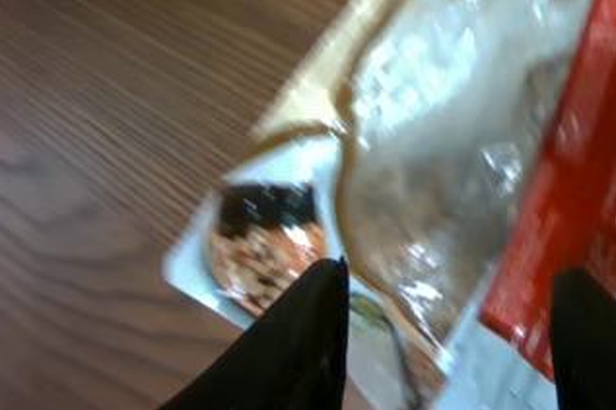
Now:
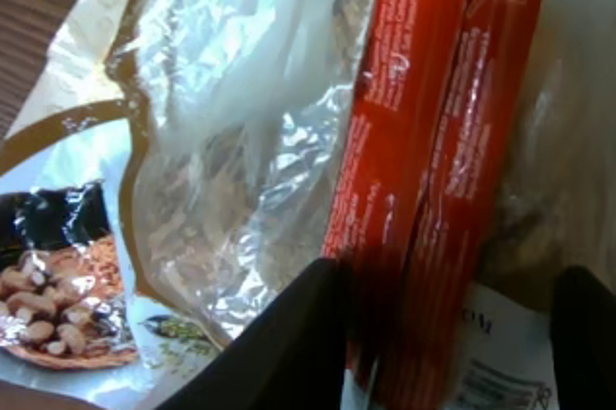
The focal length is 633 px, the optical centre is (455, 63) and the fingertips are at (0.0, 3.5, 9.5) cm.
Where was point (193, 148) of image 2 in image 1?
[394, 167]
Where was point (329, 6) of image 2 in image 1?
[519, 74]
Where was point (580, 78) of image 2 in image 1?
out of view
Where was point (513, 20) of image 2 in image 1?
out of view
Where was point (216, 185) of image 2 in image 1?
[416, 197]
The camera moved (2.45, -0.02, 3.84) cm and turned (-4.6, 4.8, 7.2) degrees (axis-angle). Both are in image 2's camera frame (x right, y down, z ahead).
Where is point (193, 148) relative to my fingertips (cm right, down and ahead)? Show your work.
Same point in image 1: (394, 167)
Lens distortion: small
With the camera's turn undone = (394, 167) rotated by (4.6, -4.8, -7.2) degrees = (351, 126)
Parallax in x = 351 - 193 = 158 px
Pixels from centre = 351 - 455 = -104 px
Depth = (focal length · move right - pixels from centre · move ahead) / parallax = (633 · 2.45 - (-104) · 3.84) / 158 = (1550.85 - (-399.36)) / 158 = 1950.21 / 158 = 12.3 cm
Right of the camera = (x - centre x) · depth / focal length = (193 - 455) · 12.3 / 633 = -5.1 cm
Down from the camera = (y - centre y) · depth / focal length = (148 - 63) · 12.3 / 633 = 1.7 cm
Offset = (right, down, depth) - fingertips = (-5.1, 1.7, 12.3) - (0.0, 3.5, 9.5) = (-5.1, -1.8, 2.8) cm
Between the fingers? no
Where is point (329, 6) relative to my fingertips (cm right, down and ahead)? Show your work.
Same point in image 1: (519, 74)
Lens distortion: small
With the camera's turn undone = (519, 74) rotated by (4.6, -4.8, -7.2) degrees = (464, 19)
Parallax in x = 464 - 329 = 135 px
Pixels from centre = 464 - 455 = 9 px
Depth = (focal length · move right - pixels from centre · move ahead) / parallax = (633 · 2.45 - 9 · 3.84) / 135 = (1550.85 - 34.56) / 135 = 1516.29 / 135 = 11.2 cm
Right of the camera = (x - centre x) · depth / focal length = (329 - 455) · 11.2 / 633 = -2.2 cm
Down from the camera = (y - centre y) · depth / focal length = (6 - 63) · 11.2 / 633 = -1.0 cm
Offset = (right, down, depth) - fingertips = (-2.2, -1.0, 11.2) - (0.0, 3.5, 9.5) = (-2.2, -4.5, 1.7) cm
Between the fingers? no
